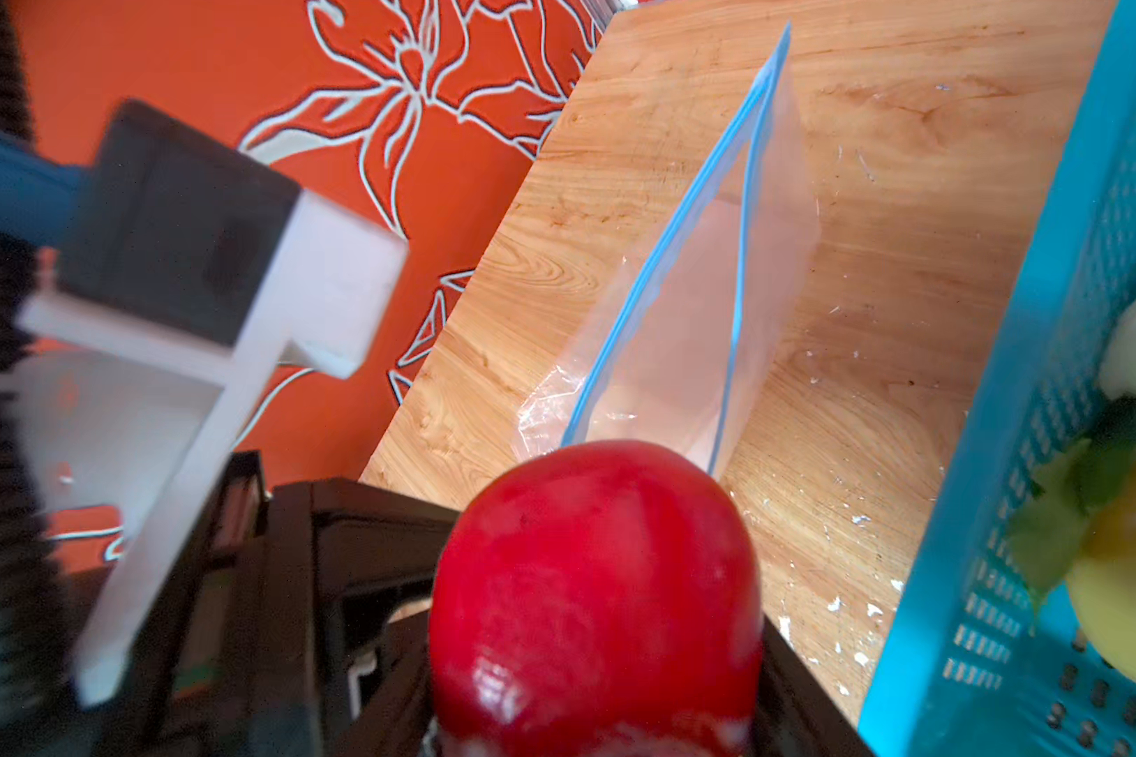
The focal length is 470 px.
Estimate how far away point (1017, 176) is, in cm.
27.2
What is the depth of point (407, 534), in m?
0.127
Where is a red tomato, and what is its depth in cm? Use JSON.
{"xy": [594, 618], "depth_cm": 6.6}
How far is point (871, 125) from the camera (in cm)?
33.9
